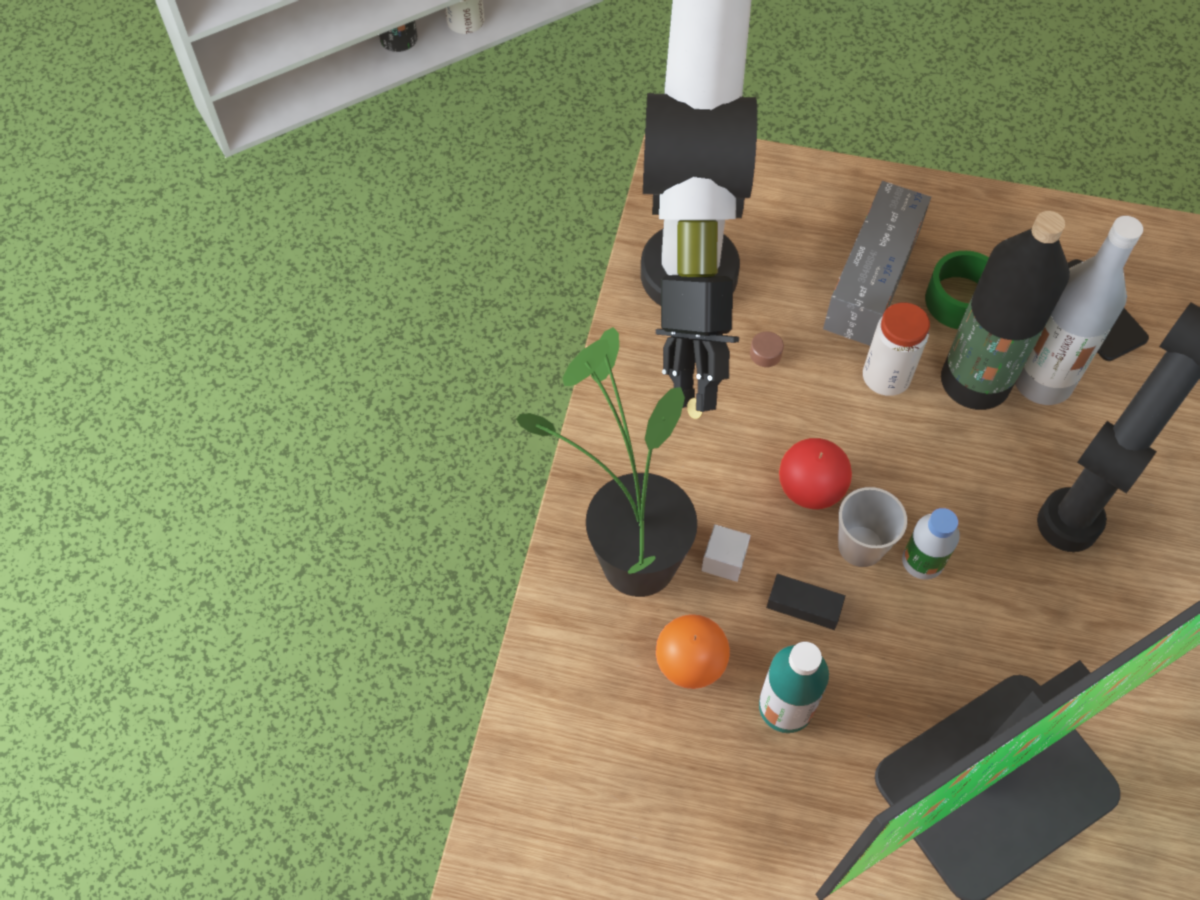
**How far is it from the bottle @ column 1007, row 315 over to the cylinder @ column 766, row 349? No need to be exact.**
31 cm.

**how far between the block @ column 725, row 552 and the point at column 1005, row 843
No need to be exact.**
42 cm.

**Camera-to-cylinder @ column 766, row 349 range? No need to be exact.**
163 cm.

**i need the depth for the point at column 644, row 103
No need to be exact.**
277 cm.

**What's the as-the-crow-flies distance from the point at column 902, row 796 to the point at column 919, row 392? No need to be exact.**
51 cm.

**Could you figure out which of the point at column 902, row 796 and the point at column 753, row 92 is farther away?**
The point at column 753, row 92.

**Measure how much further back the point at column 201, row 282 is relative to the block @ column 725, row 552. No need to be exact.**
108 cm.

